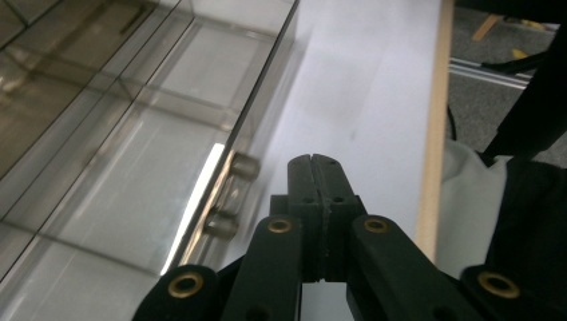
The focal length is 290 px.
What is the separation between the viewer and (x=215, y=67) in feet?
0.548

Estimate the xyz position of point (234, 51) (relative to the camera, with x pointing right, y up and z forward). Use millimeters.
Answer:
(-29, 66, 174)

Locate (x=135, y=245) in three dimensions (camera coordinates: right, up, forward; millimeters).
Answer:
(-60, -35, 118)

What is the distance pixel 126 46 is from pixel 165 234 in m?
0.119

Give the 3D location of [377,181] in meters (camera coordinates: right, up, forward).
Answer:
(0.045, -0.010, 0.139)

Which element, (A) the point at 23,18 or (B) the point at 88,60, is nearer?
(A) the point at 23,18

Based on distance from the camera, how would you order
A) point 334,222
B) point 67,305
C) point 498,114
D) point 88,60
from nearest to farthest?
point 334,222
point 67,305
point 88,60
point 498,114

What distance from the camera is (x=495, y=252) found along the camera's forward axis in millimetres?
214

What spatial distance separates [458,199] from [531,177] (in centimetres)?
7.8

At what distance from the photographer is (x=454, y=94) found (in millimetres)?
1034

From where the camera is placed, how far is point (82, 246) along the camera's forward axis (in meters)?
0.116

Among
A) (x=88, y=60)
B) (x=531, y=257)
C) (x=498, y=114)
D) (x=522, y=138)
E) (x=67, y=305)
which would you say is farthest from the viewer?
(x=498, y=114)

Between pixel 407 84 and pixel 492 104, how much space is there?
109.3cm

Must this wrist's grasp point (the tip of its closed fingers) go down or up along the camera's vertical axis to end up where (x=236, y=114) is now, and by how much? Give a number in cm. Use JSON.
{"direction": "up", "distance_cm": 3.2}

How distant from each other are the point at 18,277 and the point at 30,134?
0.065 m

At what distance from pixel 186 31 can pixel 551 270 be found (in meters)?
0.293

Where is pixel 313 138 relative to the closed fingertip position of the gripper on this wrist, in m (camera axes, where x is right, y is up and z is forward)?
(0.006, 0.019, 0.034)

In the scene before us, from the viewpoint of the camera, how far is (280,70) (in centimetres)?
16.9

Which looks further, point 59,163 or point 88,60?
point 88,60

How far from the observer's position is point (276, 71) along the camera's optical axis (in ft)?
0.552

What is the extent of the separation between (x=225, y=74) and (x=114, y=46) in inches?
2.63

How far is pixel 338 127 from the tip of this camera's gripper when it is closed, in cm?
5.0

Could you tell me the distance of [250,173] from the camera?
0.415 ft

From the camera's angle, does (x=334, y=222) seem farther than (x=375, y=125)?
No

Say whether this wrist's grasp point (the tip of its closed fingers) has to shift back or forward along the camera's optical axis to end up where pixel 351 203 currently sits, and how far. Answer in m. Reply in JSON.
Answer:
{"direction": "back", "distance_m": 0.047}

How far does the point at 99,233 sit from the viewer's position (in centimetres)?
11.9

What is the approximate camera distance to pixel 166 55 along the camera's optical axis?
169 mm
